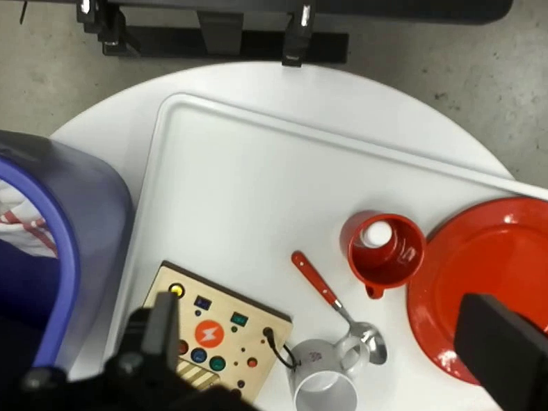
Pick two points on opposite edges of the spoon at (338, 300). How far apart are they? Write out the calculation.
Actual size ≈ 19.6 cm
Edge pixels: (299, 251), (385, 360)
Size in the image = √((385 - 299)² + (360 - 251)²) = 139 px
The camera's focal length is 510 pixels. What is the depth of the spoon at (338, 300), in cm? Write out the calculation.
Depth = focal length · actual size / size in the image = 510 · 19.6 / 139 = 71.9 cm
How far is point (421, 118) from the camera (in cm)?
64.6
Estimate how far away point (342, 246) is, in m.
0.67
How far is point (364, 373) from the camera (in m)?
0.74
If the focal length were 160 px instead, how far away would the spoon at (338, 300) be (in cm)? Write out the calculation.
Depth = focal length · actual size / size in the image = 160 · 19.6 / 139 = 22.6 cm
